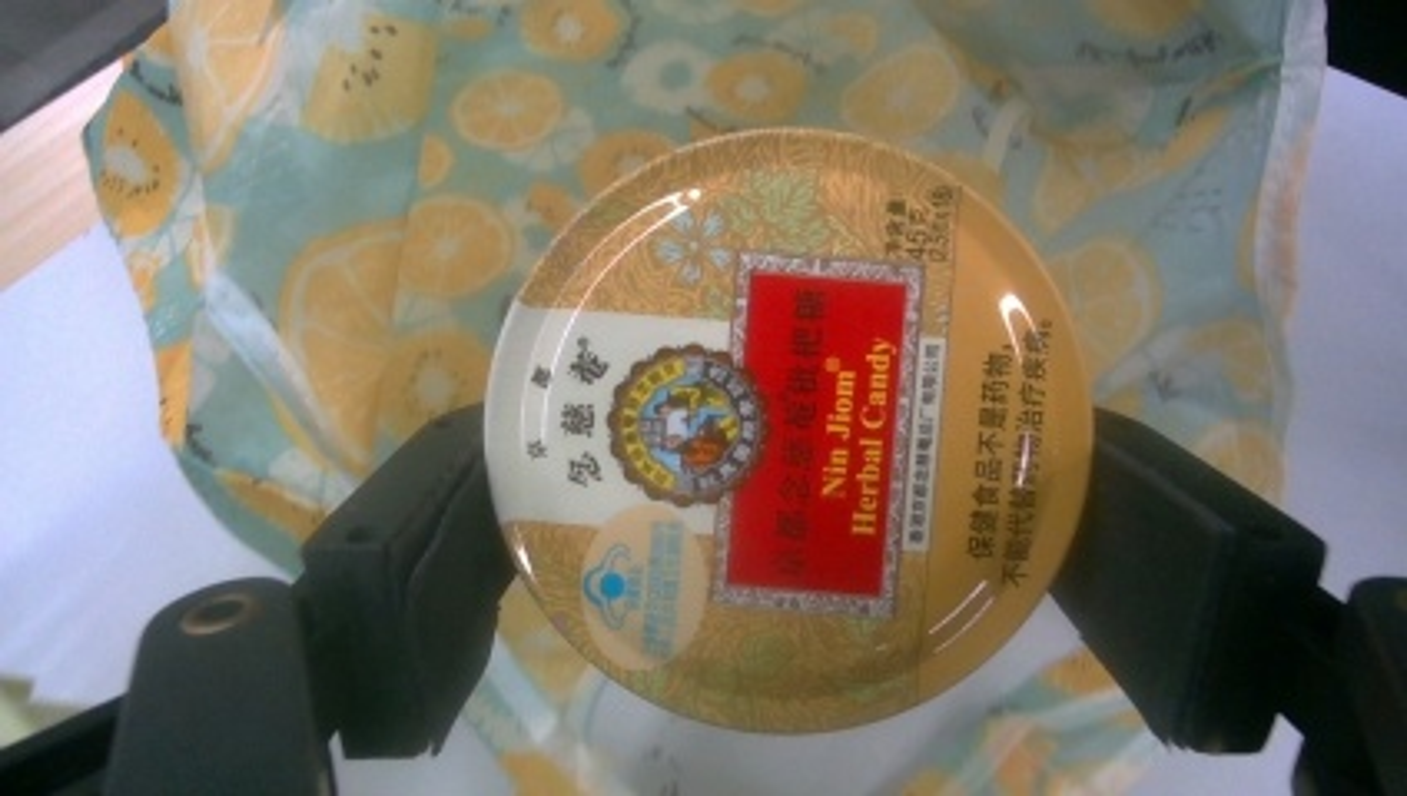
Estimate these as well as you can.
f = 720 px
Input: I'm about to grab the round candy tin. How wide is it, in cm? Return JSON.
Output: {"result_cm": 6}
Input: How far into the scene is the round candy tin, counting from the camera, in cm? Return JSON.
Output: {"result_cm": 7}
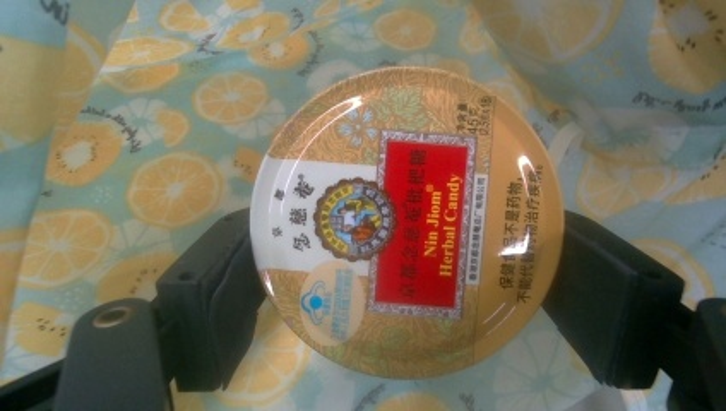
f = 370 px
Input: How far into the scene is the round candy tin, counting from the camera, in cm? Return JSON.
Output: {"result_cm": 7}
